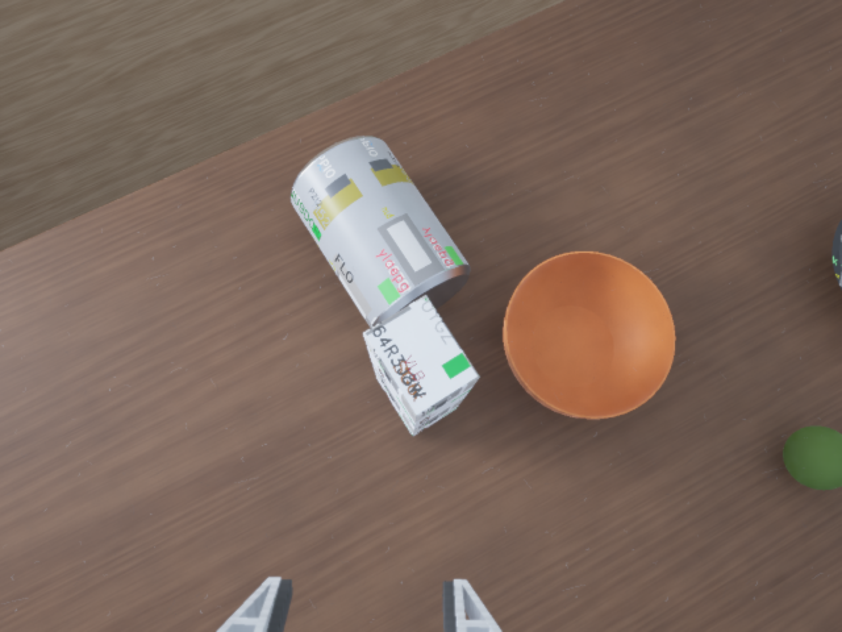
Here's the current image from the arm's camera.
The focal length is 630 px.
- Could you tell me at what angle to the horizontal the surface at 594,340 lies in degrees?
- 0 degrees
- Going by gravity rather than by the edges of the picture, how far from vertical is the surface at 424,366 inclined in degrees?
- 90 degrees
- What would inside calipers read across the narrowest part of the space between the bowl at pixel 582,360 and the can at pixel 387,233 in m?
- 0.03 metres
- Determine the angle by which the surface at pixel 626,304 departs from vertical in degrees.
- 39 degrees
